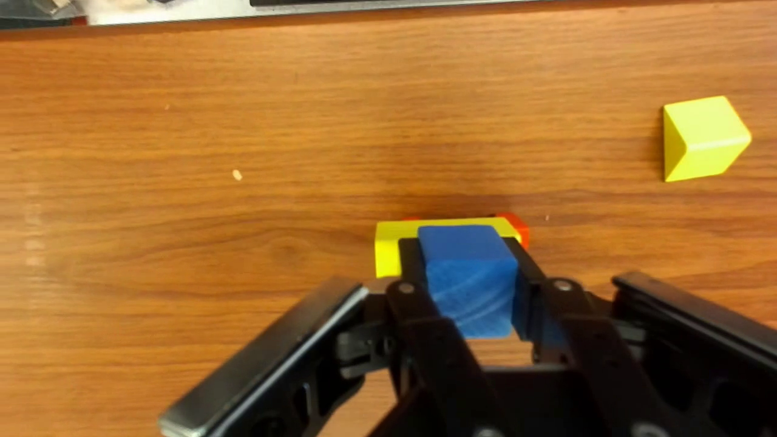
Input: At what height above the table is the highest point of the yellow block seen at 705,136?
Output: 0.022 metres.
